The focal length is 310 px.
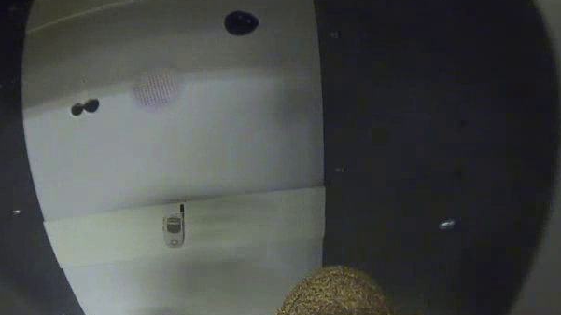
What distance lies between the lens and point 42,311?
0.215 m

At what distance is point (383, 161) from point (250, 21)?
8.70 inches

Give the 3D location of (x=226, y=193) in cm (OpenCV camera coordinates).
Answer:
(-5.8, 4.3, 32.4)

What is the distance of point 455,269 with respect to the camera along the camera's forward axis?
0.139 metres

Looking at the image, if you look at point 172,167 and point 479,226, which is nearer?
point 479,226

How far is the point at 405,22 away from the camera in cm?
17.4

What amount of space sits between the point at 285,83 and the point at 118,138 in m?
0.185

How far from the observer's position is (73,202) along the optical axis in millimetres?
288

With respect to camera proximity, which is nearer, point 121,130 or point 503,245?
point 503,245

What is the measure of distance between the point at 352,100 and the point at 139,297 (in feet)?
1.175

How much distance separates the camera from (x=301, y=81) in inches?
12.73

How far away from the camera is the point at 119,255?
307 millimetres

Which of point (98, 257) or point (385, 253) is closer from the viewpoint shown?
point (385, 253)

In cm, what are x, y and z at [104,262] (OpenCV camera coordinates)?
(-21.4, 13.1, 30.3)

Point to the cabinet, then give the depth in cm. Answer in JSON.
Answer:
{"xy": [174, 149], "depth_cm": 30.7}

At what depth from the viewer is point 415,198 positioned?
0.598 ft

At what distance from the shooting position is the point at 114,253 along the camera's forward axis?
0.305m

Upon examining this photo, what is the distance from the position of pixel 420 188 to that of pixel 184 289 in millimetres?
306
